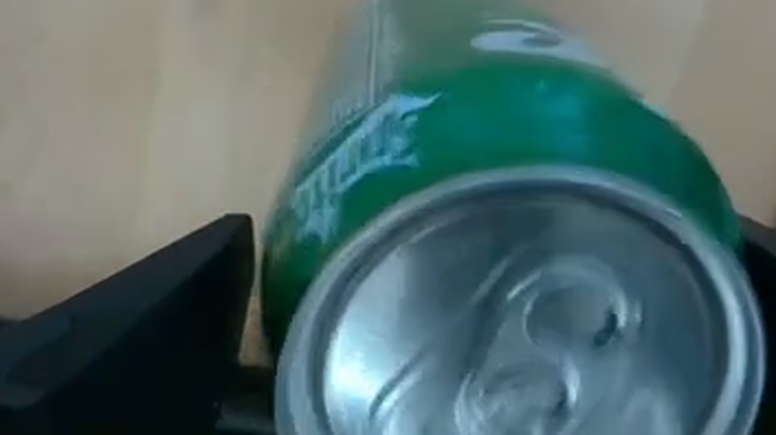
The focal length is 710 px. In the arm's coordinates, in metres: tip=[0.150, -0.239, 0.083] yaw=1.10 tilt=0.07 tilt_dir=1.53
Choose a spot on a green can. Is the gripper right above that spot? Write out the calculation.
Green can: pixel (456, 165)
Spot straight below the gripper: (472, 243)
Gap right in the image ≈ -0.007 m
Gap up in the image ≈ 0.027 m
Image right, in the arm's axes = (cos(yaw), sin(yaw)) = (cos(1.10), sin(1.10)) = (0.454, 0.891)
Image up, in the arm's axes = (-sin(yaw), cos(yaw)) = (-0.891, 0.454)
Move = gap right × image right + gap up × image up = -0.007 × (0.454, 0.891) + 0.027 × (-0.891, 0.454) = (-0.027, 0.006) m
Goal = tip + move = (0.150, -0.239) + (-0.027, 0.006) = (0.123, -0.233) m
Length of the move = √((-0.027)² + 0.006²) = 0.028 m
Lined up (within 0.02 m)? 0.028 ≥ 0.02, so no
